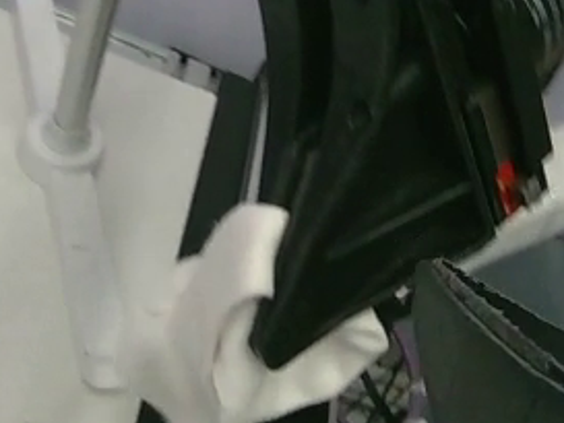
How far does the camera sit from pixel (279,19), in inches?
9.3 in.
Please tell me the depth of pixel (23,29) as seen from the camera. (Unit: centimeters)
61.3 cm.
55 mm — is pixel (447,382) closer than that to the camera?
No.
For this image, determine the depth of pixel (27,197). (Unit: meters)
0.549 m.
